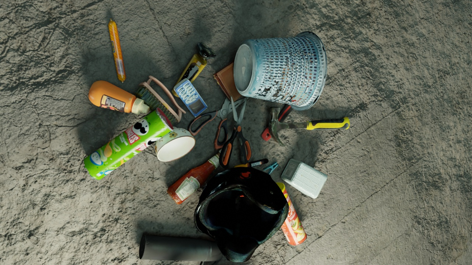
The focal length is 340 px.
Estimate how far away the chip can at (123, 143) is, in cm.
86.8
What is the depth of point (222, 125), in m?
1.01
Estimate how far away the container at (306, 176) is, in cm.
111.8
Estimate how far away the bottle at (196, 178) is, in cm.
99.1
